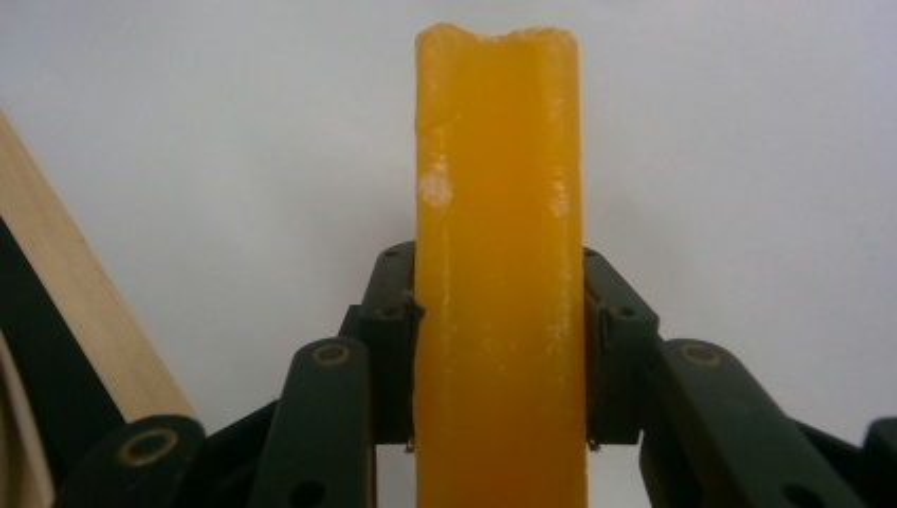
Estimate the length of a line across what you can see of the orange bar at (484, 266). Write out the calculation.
Real size ≈ 3.0 cm
Edge pixels: (415, 266), (580, 266)
Size in pixels = 580 - 415 = 165 px
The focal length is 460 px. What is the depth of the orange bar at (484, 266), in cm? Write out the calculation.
Depth = focal length × real size / size in pixels = 460 × 3.0 / 165 = 8.4 cm
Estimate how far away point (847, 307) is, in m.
0.195
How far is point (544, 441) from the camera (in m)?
0.080
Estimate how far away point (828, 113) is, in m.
0.214
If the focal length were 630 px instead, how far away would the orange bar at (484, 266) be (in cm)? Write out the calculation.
Depth = focal length × real size / size in pixels = 630 × 3.0 / 165 = 11.5 cm
